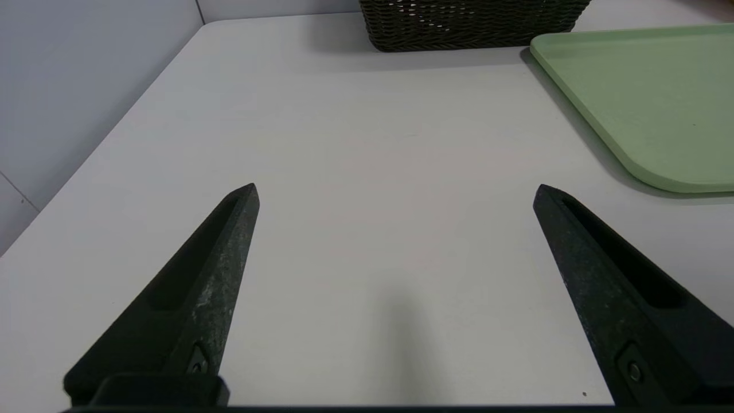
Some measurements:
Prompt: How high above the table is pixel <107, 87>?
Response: Its height is 2.2 centimeters.

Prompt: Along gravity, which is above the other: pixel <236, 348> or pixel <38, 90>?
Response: Pixel <38, 90> is higher.

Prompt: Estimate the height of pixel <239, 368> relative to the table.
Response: It's 0.0 centimeters up.

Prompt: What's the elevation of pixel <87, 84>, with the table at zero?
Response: Its height is 3.7 centimeters.

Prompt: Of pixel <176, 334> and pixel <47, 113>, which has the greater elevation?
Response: Pixel <176, 334> is higher.

